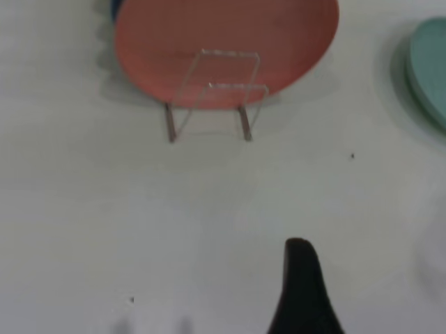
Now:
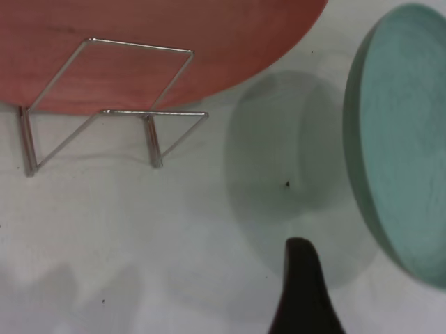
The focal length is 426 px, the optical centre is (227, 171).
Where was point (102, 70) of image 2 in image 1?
[212, 79]
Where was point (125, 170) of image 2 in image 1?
[228, 142]
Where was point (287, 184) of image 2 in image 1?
[352, 155]
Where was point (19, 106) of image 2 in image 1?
[166, 103]
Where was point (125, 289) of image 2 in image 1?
[228, 215]
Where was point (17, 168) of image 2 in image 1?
[165, 138]
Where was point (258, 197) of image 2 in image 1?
[326, 165]
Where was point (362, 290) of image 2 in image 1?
[425, 242]
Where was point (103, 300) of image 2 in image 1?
[214, 219]
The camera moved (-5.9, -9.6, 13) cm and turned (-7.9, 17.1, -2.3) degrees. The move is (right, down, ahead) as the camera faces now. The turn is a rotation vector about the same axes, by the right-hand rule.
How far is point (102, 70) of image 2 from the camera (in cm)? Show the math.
Same point in image 1: (212, 79)
Lens distortion: small
With the camera's turn undone = (212, 79) rotated by (7.9, -17.1, 2.3) degrees = (81, 4)
Shift in y = 4 − 70 = -66 px
Pixels from centre = 4 − 171 = -167 px
Depth = (focal length × move down − pixels from centre × move ahead) / shift = (426 × (-9.6) − (-167) × 13) / (-66) = (-4089.6 − (-2171)) / (-66) = -1918.6 / (-66) = 29.1 cm
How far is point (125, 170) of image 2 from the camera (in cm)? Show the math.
Same point in image 1: (228, 142)
Lens distortion: small
With the camera's turn undone = (228, 142) rotated by (7.9, -17.1, 2.3) degrees = (98, 76)
Shift in y = 76 − 170 = -94 px
Pixels from centre = 76 − 171 = -95 px
Depth = (focal length × move down − pixels from centre × move ahead) / shift = (426 × (-9.6) − (-95) × 13) / (-94) = (-4089.6 − (-1235)) / (-94) = -2854.6 / (-94) = 30.4 cm
